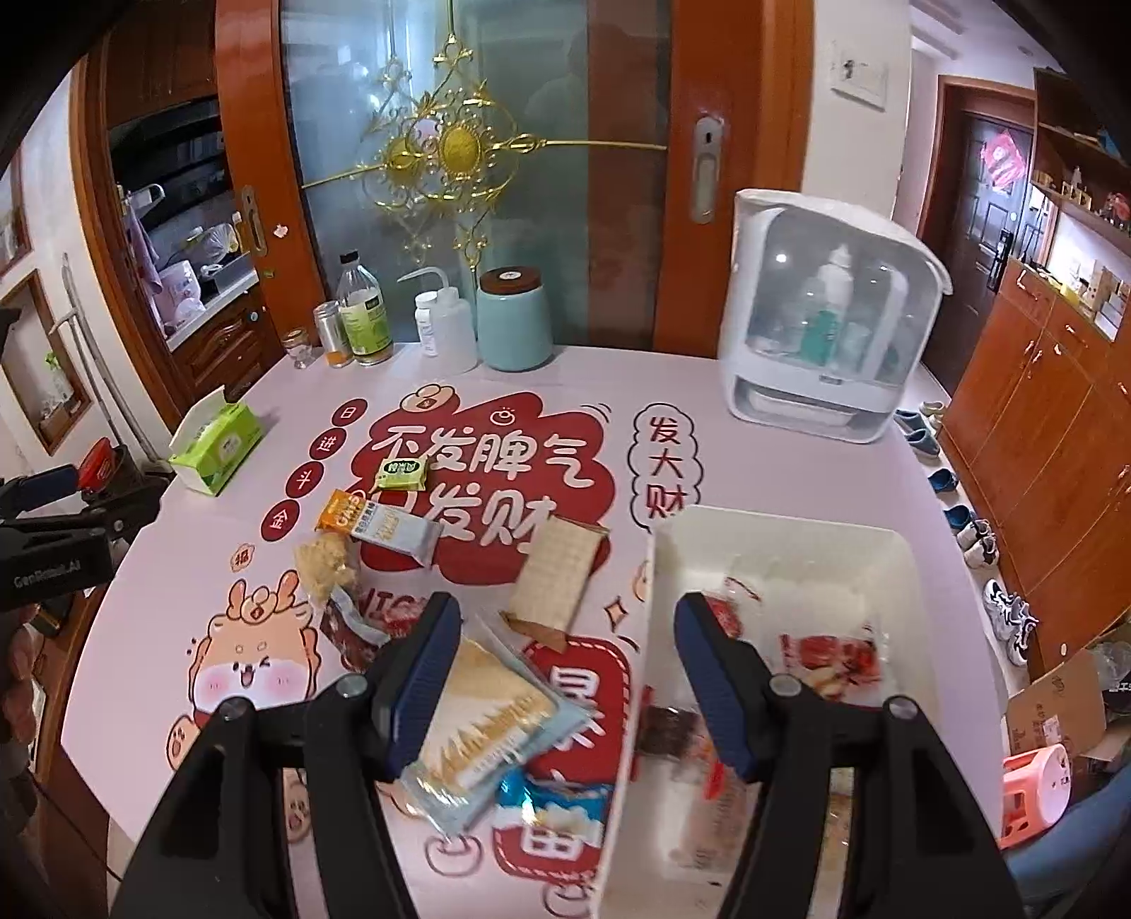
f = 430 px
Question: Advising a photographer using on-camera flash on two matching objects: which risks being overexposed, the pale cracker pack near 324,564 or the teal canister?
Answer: the pale cracker pack

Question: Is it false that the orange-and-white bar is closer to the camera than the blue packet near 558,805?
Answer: yes

